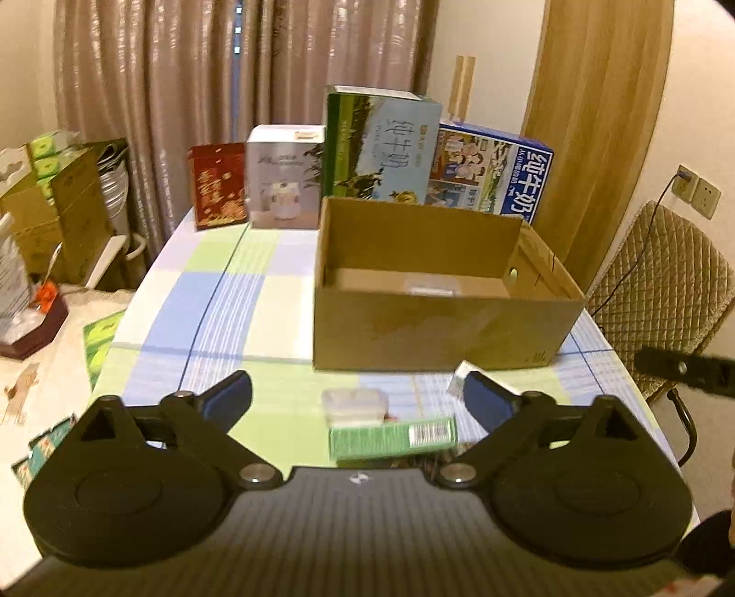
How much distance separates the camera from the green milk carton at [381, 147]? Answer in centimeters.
56.0
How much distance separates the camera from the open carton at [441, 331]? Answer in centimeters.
36.7
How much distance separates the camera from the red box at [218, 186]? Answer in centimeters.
57.3
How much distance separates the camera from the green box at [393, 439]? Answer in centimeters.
27.6
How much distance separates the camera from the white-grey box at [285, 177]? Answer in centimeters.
57.5
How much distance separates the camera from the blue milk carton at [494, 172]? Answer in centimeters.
63.7
